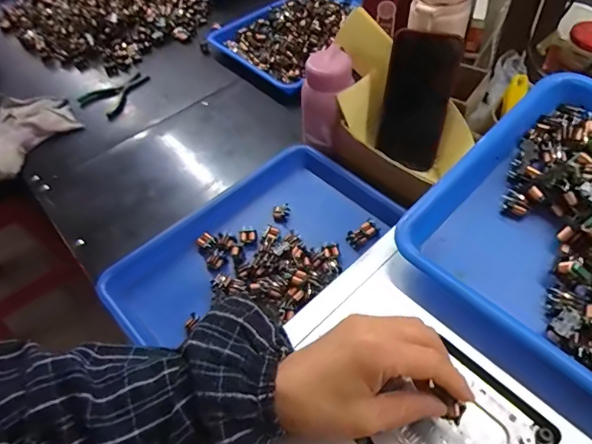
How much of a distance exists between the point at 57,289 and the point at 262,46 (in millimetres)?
943

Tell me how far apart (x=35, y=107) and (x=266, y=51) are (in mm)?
401

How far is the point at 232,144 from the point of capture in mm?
668

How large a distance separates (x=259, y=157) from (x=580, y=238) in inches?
17.54

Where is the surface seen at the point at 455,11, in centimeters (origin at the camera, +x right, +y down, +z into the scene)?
(18.2, -24.2, 49.5)

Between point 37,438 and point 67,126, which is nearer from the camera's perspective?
point 37,438

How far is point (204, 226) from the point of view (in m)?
0.546

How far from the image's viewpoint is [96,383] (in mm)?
261

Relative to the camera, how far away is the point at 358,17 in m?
0.551

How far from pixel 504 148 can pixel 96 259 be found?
48.7 cm

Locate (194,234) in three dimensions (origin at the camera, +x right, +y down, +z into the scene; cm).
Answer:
(-12.5, 1.6, 53.3)

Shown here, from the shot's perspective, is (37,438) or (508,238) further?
(508,238)

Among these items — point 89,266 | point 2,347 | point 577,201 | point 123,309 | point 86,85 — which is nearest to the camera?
point 2,347

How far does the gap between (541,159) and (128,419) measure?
1.220 ft

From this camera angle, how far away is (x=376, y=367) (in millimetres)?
232

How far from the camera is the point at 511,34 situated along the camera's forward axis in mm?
582

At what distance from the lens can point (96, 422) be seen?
24.4 centimetres

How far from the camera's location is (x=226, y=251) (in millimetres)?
522

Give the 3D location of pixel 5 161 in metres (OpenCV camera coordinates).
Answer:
(-0.444, -0.092, 0.657)

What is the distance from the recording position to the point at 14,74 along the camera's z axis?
81.0 cm

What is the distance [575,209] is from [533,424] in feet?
0.530

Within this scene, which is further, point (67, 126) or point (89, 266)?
point (67, 126)

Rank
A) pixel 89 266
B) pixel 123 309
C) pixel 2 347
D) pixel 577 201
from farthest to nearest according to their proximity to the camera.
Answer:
pixel 89 266, pixel 123 309, pixel 577 201, pixel 2 347
